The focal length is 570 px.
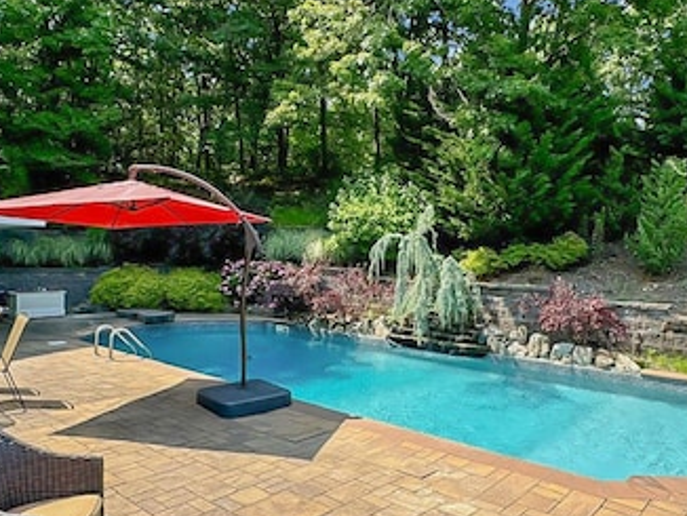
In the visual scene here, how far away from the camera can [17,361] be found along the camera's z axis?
27.3 feet

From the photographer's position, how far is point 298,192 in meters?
19.9

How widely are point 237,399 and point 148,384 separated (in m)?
1.82

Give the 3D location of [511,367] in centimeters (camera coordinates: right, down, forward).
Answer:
(297, 193, 982)

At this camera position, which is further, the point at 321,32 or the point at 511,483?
the point at 321,32

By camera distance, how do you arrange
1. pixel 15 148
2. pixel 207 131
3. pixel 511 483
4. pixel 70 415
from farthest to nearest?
pixel 207 131 > pixel 15 148 > pixel 70 415 > pixel 511 483

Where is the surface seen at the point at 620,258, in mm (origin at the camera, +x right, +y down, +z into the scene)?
(6157, 9, 12303)

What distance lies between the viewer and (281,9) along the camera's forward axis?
1959 cm

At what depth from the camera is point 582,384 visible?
8736mm

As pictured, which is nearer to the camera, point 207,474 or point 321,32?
point 207,474

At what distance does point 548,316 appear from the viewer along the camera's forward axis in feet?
32.4

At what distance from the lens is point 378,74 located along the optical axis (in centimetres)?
1336

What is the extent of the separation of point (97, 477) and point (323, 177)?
17.9m

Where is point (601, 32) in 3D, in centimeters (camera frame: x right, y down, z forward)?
(574, -497, 1245)

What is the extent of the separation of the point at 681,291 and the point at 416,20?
1006 cm

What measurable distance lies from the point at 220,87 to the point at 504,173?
40.0ft

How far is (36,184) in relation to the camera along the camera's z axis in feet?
54.5

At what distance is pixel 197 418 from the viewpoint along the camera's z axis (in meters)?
5.44

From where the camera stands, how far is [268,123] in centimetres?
1646

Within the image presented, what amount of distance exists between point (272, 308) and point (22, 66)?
9258 mm

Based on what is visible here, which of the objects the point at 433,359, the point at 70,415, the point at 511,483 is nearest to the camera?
the point at 511,483

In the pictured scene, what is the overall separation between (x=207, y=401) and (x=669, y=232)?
9.52 metres

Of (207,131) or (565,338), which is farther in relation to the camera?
(207,131)
